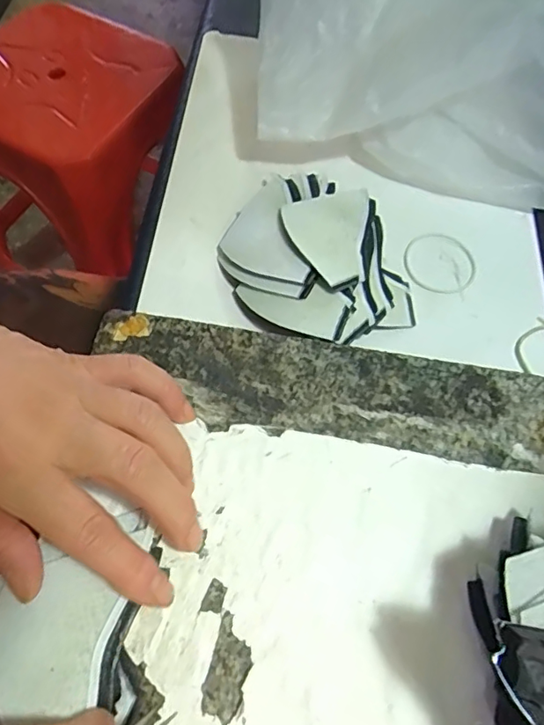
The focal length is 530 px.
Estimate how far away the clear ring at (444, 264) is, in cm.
35.4
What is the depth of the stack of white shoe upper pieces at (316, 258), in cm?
33.5
